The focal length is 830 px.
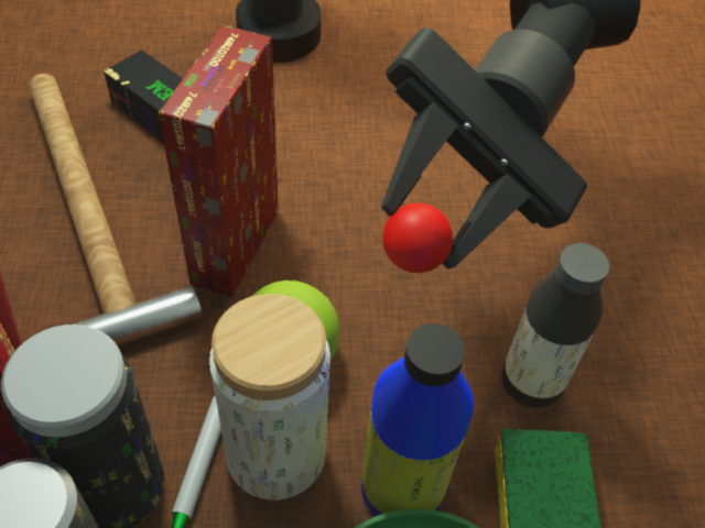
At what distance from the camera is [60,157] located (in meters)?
0.704

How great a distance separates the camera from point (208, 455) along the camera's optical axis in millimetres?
559

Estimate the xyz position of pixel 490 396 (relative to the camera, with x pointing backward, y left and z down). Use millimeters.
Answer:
(-609, -102, 98)

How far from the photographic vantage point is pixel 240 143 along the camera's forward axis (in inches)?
22.27

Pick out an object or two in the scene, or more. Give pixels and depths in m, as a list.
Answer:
- jar (271, 394): 0.439 m
- bottle (416, 424): 0.440 m
- marker (197, 469): 0.551 m

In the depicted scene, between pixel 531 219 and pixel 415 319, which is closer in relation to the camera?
pixel 531 219

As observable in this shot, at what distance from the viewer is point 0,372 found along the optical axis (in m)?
0.472

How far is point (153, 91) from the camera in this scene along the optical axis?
2.414ft

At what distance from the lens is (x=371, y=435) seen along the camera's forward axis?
48.2 centimetres

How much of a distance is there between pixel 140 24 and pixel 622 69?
0.500 metres

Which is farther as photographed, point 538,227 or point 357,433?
point 538,227

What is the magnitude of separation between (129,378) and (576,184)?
1.027ft

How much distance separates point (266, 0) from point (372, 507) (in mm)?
492

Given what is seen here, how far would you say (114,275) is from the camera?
2.065ft

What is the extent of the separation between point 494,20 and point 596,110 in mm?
163

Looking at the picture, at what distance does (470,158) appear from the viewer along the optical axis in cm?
54.0

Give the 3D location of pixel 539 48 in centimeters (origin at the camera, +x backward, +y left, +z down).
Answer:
(-54.3, -12.3, -14.2)

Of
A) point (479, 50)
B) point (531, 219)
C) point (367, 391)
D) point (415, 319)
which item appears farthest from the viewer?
point (479, 50)
